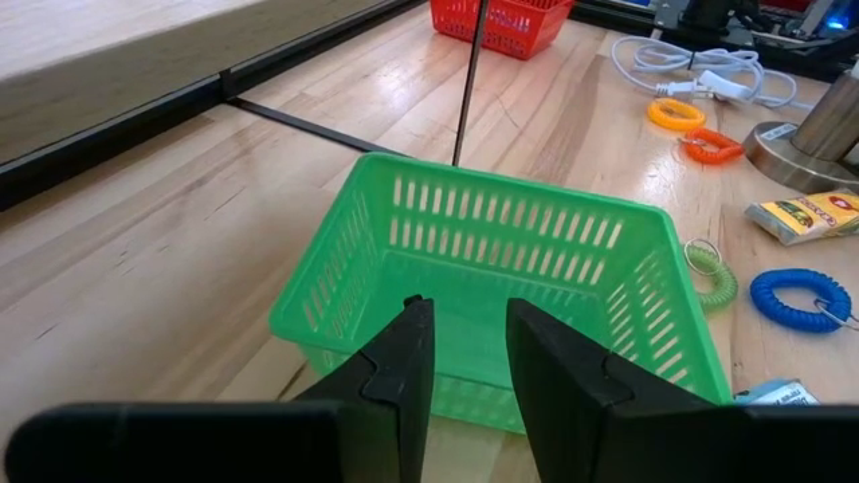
Question: What's the distance from the claw tips to the yellow printed packet in centimeters?
Answer: 30.8 centimeters

Question: How far from the camera would you say the green basket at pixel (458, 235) is in centimeters?
Answer: 23.7 centimeters

Question: Estimate how far the blue coil sits to the left or right of the gripper tips. I need it in centimeters.
Answer: 19.3 centimeters to the right

Question: How far is the blue coil in front of your fingers, counting only the direction they point in centimeters?
Answer: 11.5 centimeters

